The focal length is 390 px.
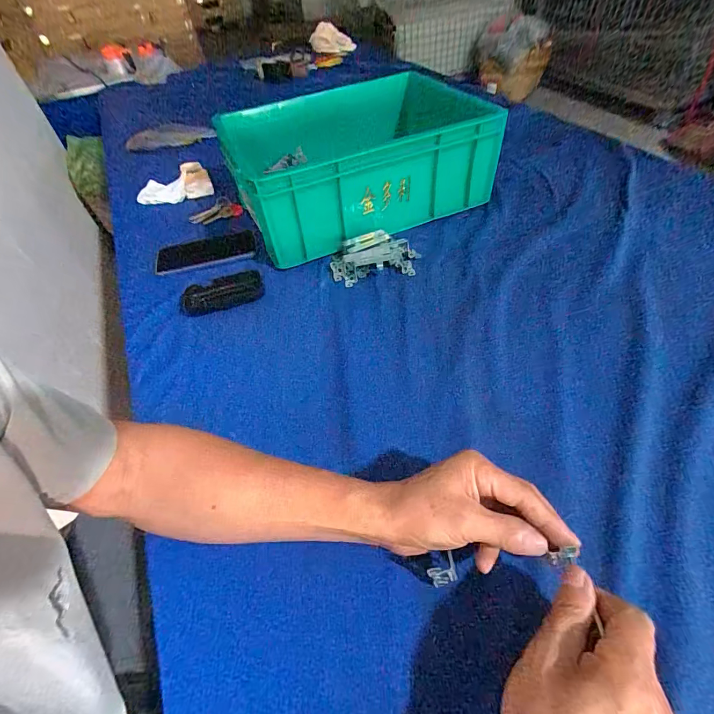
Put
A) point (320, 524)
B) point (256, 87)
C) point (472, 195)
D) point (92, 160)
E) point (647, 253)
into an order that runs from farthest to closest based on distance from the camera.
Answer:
point (256, 87)
point (92, 160)
point (472, 195)
point (647, 253)
point (320, 524)

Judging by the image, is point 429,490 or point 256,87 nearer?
point 429,490

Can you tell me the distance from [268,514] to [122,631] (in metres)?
0.222

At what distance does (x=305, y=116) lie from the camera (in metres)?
0.721

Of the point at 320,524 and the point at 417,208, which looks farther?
the point at 417,208

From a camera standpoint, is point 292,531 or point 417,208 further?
point 417,208

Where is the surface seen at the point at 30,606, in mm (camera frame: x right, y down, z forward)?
(-179, 137, 212)

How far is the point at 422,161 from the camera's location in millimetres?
570

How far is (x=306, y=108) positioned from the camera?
69.6 cm

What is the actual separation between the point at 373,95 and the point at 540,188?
35.5cm

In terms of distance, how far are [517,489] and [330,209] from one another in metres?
0.457

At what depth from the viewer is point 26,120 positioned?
1263 mm

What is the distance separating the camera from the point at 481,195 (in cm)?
65.6

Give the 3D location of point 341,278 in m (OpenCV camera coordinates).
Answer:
(-0.024, -0.119, 0.588)

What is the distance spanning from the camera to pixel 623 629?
8.75 inches

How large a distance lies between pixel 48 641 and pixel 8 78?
1.680 meters

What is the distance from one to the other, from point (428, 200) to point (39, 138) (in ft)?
4.699

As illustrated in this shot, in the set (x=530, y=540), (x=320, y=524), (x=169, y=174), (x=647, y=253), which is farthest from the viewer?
(x=169, y=174)

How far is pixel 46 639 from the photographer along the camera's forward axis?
216 mm

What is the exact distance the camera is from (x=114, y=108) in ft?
4.433

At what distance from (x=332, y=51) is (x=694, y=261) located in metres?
1.463

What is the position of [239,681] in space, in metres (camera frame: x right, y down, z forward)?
(-0.094, 0.258, 0.308)

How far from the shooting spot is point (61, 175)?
1.281 metres
